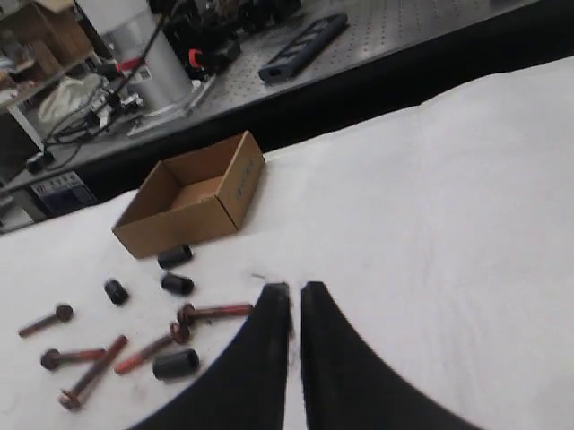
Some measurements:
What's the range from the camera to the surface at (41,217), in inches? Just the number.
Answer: 33.6
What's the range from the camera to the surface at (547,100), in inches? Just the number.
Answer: 18.4
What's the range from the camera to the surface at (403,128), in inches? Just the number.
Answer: 21.3
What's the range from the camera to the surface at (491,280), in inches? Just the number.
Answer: 12.5
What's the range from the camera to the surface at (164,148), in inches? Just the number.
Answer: 29.4
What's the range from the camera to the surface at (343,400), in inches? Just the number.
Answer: 2.6
